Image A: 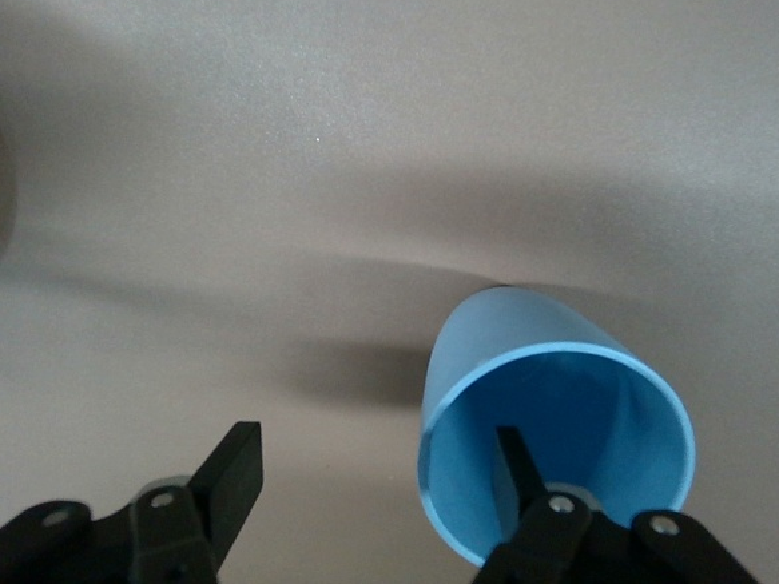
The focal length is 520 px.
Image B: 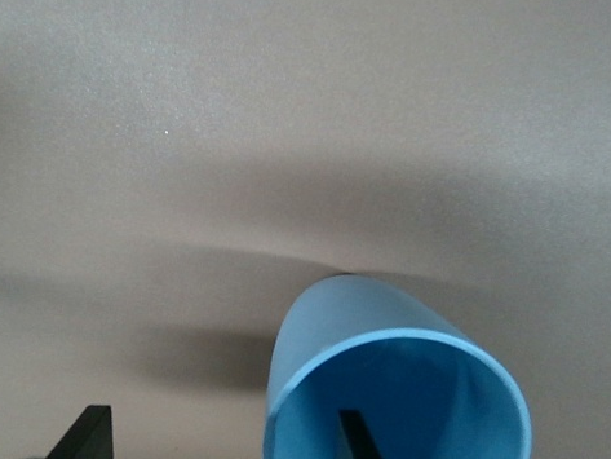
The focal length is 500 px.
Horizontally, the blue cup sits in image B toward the right.
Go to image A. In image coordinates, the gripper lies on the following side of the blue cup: left.
